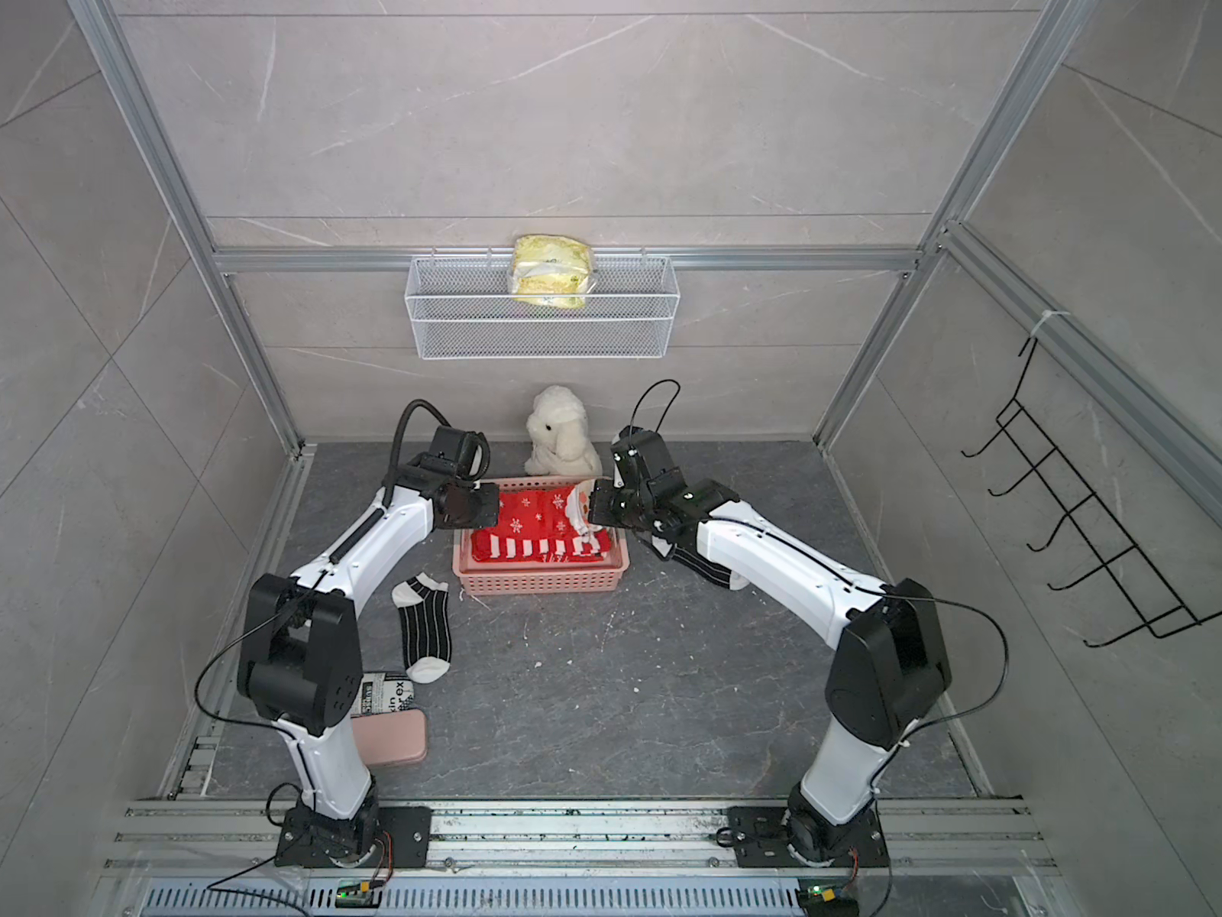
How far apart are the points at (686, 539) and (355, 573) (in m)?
0.36
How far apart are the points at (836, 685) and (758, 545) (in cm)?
14.2
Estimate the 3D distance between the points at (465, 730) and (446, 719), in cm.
3.5
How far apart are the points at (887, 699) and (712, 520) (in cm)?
21.9
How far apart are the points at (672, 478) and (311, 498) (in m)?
0.78
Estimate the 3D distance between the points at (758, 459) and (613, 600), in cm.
48.4
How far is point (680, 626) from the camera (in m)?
0.95
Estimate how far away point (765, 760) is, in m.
0.82
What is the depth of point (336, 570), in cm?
52.1
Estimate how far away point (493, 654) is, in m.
0.92
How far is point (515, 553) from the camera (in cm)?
101.0
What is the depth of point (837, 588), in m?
0.51
